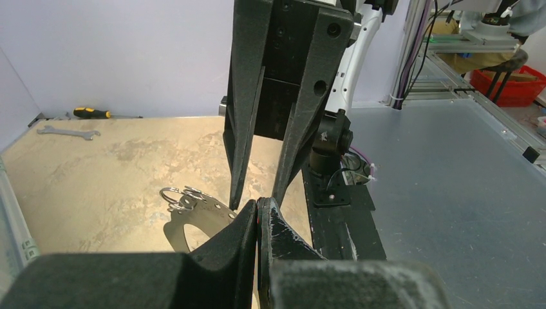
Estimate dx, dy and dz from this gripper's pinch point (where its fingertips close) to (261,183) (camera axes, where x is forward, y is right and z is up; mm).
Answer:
(423, -26, -31)

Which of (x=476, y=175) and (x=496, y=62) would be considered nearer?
(x=476, y=175)

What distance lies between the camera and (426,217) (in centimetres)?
49.5

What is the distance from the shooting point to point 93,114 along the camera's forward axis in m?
0.790

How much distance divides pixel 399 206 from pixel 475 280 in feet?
0.511

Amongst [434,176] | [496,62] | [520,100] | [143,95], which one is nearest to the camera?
[434,176]

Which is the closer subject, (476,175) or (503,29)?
(476,175)

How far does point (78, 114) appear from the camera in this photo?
79.6cm

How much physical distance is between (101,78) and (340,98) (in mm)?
660

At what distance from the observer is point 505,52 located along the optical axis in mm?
1204

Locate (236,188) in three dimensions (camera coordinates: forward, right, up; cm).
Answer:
(15.4, -2.3, -1.8)

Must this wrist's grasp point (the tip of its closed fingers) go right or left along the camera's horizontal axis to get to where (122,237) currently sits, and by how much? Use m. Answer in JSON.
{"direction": "left", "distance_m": 0.259}

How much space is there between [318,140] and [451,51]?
1.023 meters

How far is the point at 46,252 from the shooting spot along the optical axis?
0.451 metres

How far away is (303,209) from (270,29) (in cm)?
40.1

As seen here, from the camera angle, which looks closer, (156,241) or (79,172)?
(156,241)

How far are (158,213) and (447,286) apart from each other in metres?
0.491

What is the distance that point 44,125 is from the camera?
746mm

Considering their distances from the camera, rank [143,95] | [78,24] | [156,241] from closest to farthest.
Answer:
[156,241], [78,24], [143,95]

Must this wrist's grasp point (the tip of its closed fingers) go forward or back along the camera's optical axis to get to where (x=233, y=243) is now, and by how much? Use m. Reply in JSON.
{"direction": "back", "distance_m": 0.063}

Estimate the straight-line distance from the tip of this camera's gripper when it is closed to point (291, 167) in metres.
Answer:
0.026

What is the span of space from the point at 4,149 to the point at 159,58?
432 mm

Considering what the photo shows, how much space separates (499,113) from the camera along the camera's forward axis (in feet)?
2.484

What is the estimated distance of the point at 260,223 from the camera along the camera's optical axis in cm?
11.6

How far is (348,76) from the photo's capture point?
47.9 cm

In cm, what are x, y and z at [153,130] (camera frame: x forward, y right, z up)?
(72.0, -32.4, 6.9)

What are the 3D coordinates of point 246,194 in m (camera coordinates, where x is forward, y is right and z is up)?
(0.549, -0.060, -0.075)
